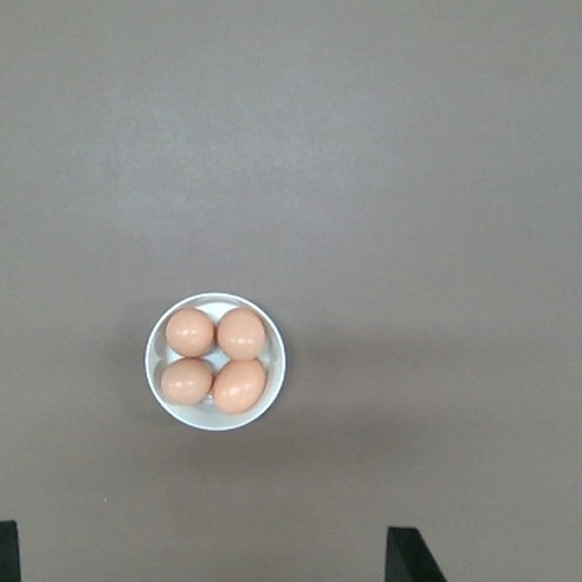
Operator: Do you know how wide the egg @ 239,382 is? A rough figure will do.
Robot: Approx. 4 centimetres.
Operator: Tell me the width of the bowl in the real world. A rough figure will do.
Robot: Approx. 12 centimetres.
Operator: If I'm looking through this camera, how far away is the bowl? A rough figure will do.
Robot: Approx. 54 centimetres.
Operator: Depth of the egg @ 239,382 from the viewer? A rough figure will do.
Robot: Approx. 53 centimetres.
